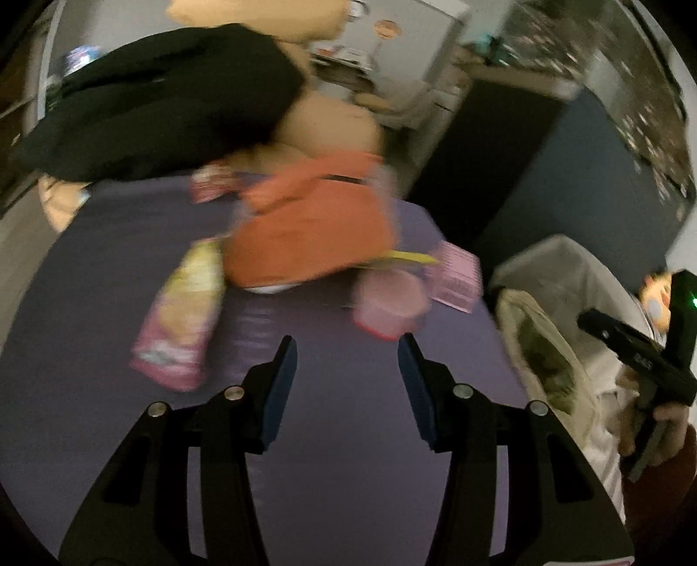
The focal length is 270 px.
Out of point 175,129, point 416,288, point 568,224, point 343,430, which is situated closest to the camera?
point 343,430

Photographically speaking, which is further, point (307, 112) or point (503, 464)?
point (307, 112)

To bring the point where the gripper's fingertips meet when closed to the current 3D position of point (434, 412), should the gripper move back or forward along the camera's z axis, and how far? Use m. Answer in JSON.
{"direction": "back", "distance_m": 0.060}

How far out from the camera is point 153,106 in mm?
267

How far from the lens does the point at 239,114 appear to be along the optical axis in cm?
37.1

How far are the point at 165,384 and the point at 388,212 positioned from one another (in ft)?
0.639

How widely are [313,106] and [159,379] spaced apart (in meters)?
0.584

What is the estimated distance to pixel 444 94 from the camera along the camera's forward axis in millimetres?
2200

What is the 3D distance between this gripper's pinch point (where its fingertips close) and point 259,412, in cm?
6.6

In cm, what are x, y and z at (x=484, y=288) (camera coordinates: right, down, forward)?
(30.7, 2.2, 53.7)

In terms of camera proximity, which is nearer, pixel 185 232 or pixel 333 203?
pixel 333 203

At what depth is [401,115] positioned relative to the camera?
179.5cm

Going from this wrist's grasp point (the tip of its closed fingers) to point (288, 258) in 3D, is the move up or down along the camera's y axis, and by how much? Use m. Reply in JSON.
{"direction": "up", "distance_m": 0.050}

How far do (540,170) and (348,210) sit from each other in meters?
0.395

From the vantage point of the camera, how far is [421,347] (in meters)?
0.237

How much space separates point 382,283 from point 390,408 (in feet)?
0.345

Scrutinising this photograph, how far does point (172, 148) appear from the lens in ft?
0.918

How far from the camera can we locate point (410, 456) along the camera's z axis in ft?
0.523

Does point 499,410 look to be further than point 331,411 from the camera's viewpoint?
No

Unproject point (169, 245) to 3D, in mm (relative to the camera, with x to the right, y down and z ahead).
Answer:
(-175, -33, 224)

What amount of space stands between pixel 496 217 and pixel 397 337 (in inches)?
13.56

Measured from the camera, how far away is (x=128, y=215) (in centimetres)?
22.9

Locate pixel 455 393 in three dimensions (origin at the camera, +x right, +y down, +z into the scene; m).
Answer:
(0.034, 0.035, 0.072)

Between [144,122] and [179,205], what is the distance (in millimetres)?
166

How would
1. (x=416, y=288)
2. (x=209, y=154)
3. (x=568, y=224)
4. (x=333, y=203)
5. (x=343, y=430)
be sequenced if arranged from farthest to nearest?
1. (x=568, y=224)
2. (x=209, y=154)
3. (x=416, y=288)
4. (x=333, y=203)
5. (x=343, y=430)

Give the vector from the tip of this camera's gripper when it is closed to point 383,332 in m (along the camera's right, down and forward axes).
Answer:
(0.033, 0.012, 0.096)

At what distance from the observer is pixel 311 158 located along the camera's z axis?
501 millimetres
